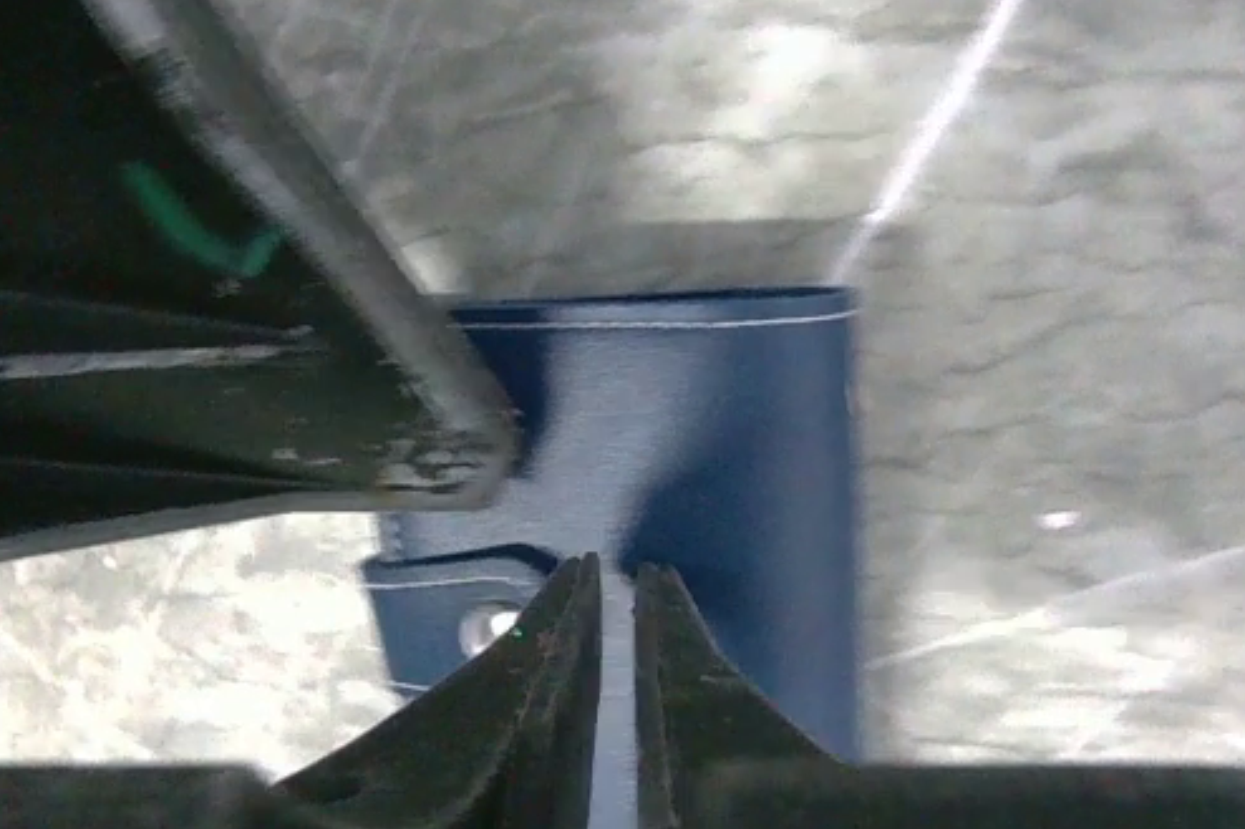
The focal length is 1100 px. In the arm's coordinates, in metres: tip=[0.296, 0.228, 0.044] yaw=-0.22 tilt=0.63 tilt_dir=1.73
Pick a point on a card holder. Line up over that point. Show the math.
Card holder: at (679, 394)
Where the gripper would land: (678, 502)
Error right in the picture ≈ 0.006 m
Error up in the picture ≈ 0.024 m
Picture right, in the arm's axes = (cos(yaw), sin(yaw)) = (cos(-0.22), sin(-0.22)) = (0.976, -0.218)
Picture up, in the arm's axes = (-sin(yaw), cos(yaw)) = (0.218, 0.976)
Move = error right × picture right + error up × picture up = 0.006 × (0.976, -0.218) + 0.024 × (0.218, 0.976) = (0.011, 0.022) m
New position = tip + move = (0.296, 0.228) + (0.011, 0.022) = (0.307, 0.250) m
Length of the move = √(0.011² + 0.022²) = 0.025 m
Lined up to begin with (within 0.02 m)? 0.025 ≥ 0.02, so no
